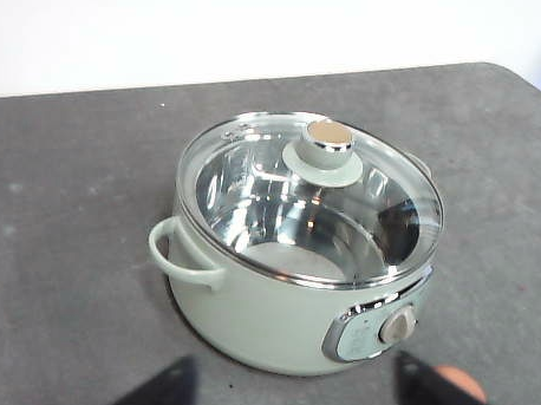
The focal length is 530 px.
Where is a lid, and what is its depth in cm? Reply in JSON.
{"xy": [323, 223], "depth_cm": 59.5}
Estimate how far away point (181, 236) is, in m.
0.430
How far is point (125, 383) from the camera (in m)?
0.460
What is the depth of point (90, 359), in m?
0.470
